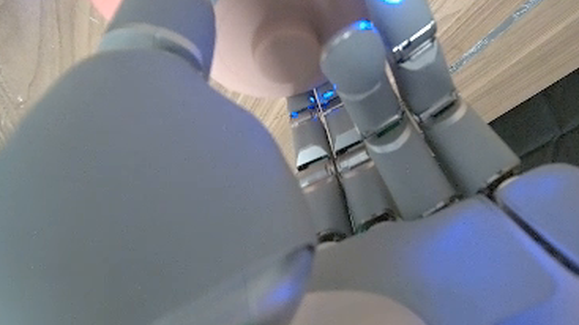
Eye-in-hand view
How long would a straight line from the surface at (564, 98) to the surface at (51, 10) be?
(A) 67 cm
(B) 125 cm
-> A
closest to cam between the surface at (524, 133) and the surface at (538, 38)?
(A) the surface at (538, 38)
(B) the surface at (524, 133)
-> A
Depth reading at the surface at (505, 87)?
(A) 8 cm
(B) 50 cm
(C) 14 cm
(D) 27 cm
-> B
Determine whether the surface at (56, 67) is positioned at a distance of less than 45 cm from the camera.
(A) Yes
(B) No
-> A
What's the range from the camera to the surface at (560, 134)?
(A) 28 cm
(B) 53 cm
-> B
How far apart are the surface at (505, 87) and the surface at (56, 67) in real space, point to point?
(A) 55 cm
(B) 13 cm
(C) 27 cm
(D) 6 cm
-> A
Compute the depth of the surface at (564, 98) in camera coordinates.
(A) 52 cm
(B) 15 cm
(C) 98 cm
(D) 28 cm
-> A
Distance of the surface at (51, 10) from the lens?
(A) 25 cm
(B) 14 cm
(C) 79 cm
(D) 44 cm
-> A
